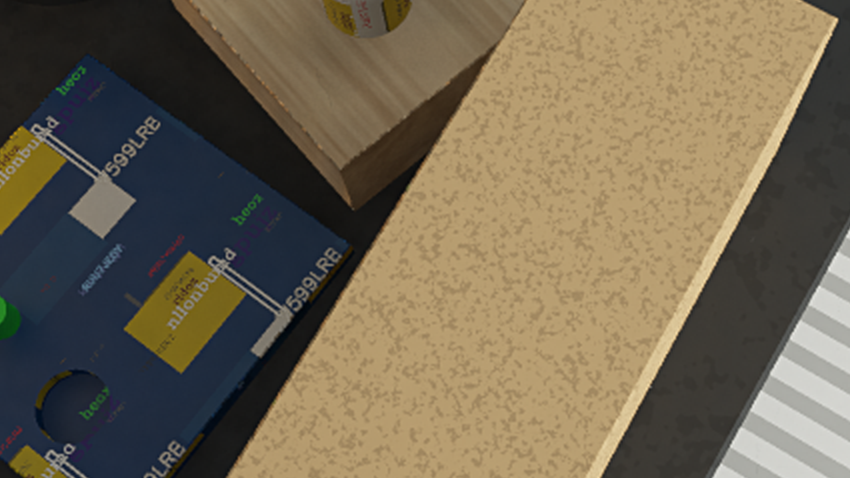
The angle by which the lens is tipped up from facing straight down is 17 deg.
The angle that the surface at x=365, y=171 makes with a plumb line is 0 deg.
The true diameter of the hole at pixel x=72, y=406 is 2cm.
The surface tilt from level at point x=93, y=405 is 0 deg.
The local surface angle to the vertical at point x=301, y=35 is 90 deg.
